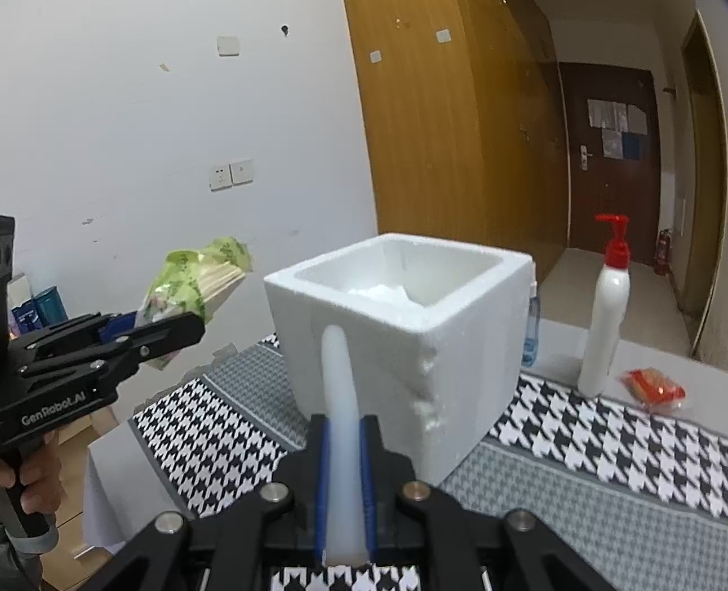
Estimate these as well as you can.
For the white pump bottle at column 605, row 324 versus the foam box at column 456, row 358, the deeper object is the white pump bottle.
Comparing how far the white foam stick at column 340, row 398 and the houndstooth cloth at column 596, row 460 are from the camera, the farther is the houndstooth cloth.
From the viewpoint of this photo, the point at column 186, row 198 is 39.9 inches away.
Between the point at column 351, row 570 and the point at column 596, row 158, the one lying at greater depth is the point at column 596, row 158.
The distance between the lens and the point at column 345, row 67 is 54.9 inches.
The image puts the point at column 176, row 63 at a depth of 33.6 inches.
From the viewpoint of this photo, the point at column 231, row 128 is 42.4 inches away.
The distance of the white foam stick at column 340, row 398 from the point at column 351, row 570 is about 6.7 inches.
